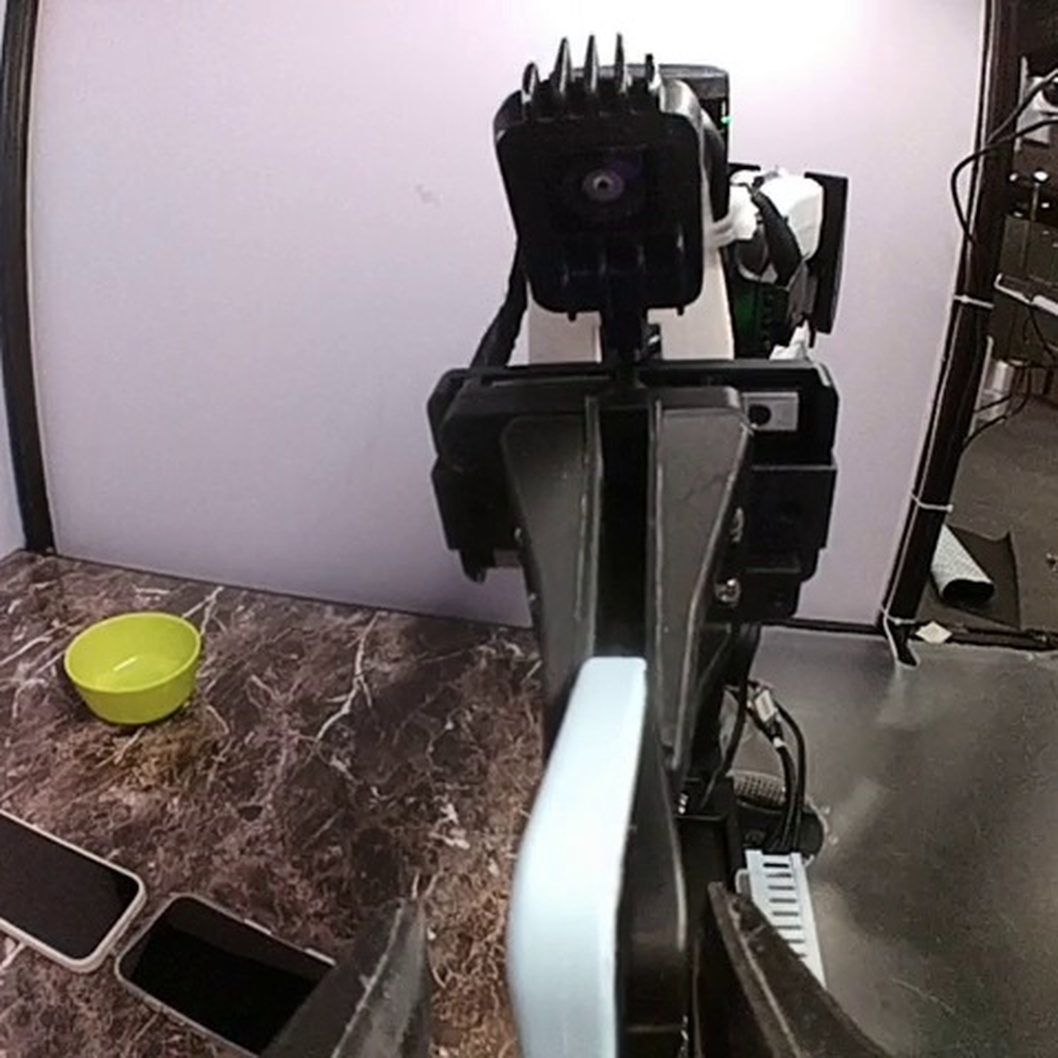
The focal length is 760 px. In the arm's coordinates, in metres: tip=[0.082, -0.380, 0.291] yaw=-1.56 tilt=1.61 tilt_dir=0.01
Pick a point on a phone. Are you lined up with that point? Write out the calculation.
Phone: pixel (65, 902)
Spot straight below the gripper: (566, 933)
Error right in the picture ≈ -0.263 m
Error up in the picture ≈ 0.173 m
Picture right, in the arm's axes = (cos(yaw), sin(yaw)) = (cos(-1.56), sin(-1.56)) = (0.011, -1.000)
Picture up, in the arm's axes = (-sin(yaw), cos(yaw)) = (1.000, 0.011)
Move = error right × picture right + error up × picture up = -0.263 × (0.011, -1.000) + 0.173 × (1.000, 0.011) = (0.170, 0.265) m
New position = tip + move = (0.082, -0.380) + (0.170, 0.265) = (0.252, -0.115) m
Length of the move = √(0.170² + 0.265²) = 0.315 m
Lined up (within 0.02 m)? 0.315 ≥ 0.02, so no
